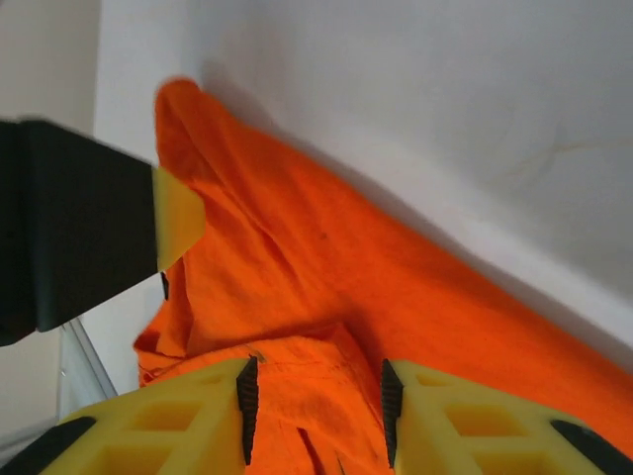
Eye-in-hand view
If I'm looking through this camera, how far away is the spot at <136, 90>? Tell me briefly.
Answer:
I'd say 29.2 centimeters.
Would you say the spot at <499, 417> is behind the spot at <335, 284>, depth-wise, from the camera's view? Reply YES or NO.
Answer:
NO
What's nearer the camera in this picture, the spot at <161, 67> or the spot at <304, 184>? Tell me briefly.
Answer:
That would be the spot at <304, 184>.
